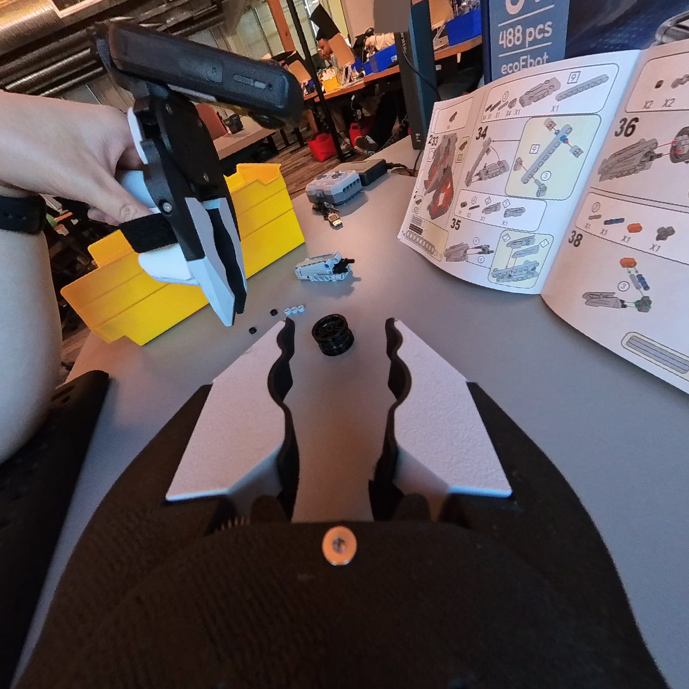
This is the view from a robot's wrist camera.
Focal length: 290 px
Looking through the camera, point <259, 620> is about 4.2 centimeters away.
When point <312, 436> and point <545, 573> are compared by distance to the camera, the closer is point <545, 573>.
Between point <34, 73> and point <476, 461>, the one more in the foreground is point <476, 461>.
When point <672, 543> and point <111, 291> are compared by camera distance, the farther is point <111, 291>.
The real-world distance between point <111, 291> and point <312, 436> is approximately 29.8 centimeters.
